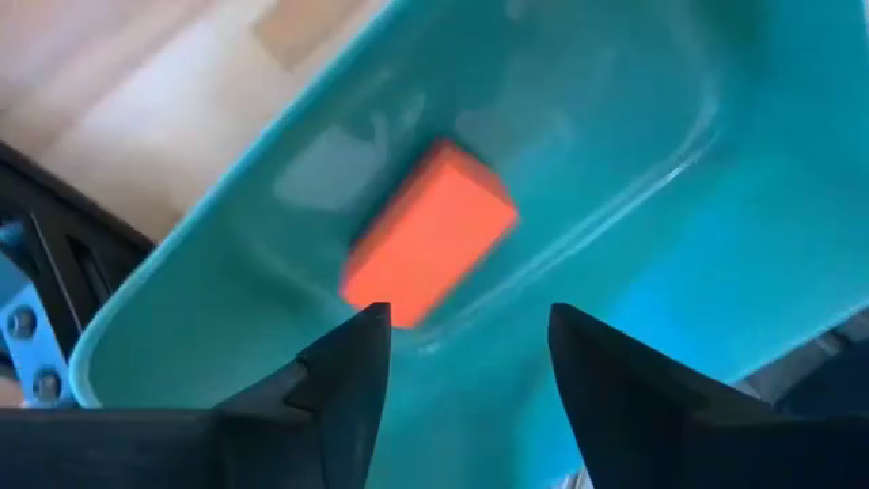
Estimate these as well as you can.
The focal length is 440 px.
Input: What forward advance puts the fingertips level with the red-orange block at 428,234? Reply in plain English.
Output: Close to 3.7cm.
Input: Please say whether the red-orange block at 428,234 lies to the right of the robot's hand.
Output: Nope.
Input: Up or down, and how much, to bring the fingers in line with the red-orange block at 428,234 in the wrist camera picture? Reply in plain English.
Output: 1.2cm up in the wrist view.
